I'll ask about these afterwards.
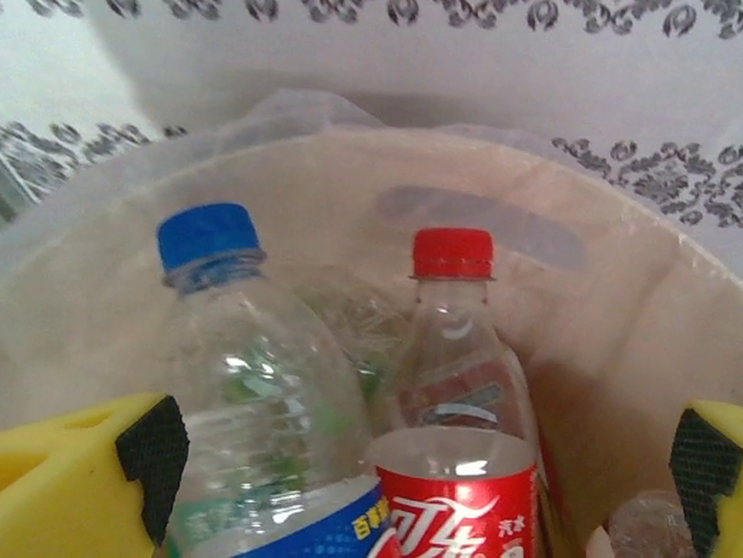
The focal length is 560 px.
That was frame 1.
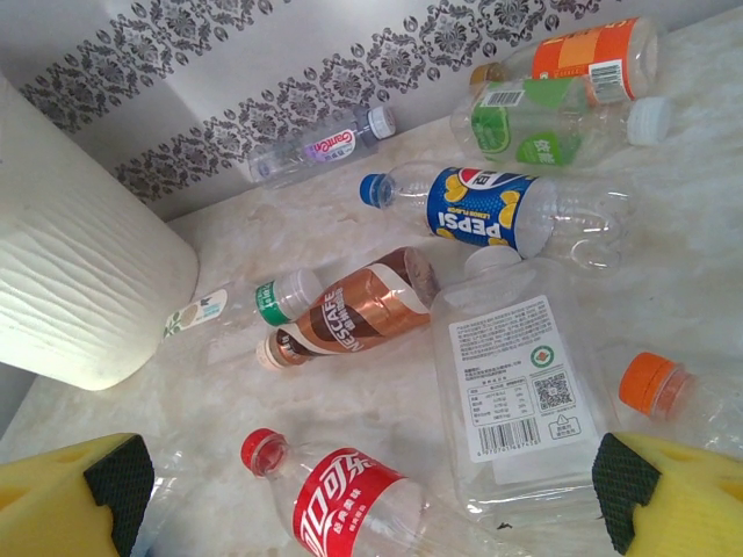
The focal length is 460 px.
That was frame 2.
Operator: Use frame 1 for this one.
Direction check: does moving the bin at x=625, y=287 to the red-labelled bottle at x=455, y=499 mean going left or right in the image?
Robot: left
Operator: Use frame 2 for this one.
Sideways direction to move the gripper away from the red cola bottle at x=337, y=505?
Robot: right
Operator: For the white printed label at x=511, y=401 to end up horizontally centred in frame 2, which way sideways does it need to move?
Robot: left
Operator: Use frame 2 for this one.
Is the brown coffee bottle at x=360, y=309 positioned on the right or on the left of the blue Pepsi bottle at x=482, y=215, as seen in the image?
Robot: left
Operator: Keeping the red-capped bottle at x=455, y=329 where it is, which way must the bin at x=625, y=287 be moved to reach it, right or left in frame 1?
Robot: left
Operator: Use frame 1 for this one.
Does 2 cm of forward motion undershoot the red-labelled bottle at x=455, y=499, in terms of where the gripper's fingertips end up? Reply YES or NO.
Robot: YES
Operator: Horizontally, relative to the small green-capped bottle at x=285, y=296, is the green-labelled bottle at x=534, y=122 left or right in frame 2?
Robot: right
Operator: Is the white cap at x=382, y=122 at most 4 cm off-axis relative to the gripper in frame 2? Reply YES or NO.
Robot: YES
